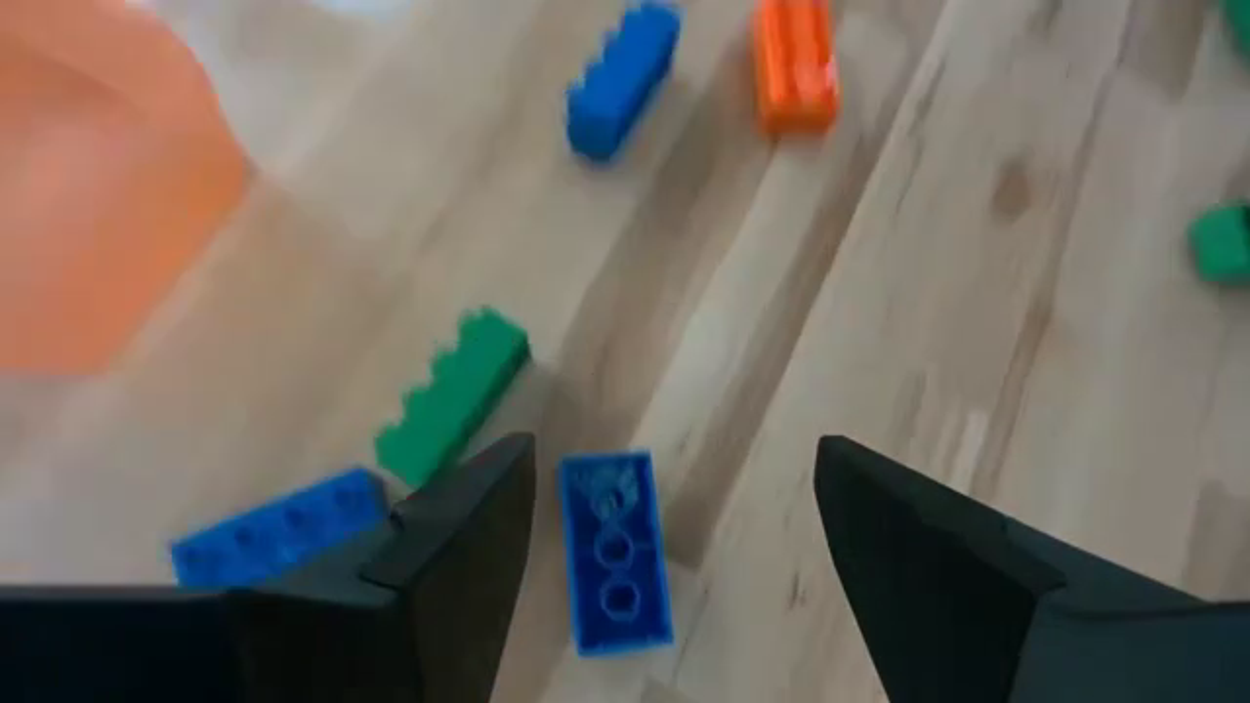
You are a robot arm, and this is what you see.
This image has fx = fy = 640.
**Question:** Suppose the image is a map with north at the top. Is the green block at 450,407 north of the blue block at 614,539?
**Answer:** Yes.

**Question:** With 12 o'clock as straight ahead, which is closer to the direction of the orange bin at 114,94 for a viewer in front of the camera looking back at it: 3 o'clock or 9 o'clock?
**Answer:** 3 o'clock.

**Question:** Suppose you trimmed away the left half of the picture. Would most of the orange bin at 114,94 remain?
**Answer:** No.

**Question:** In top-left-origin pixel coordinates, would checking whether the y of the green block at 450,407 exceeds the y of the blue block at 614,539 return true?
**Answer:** No.

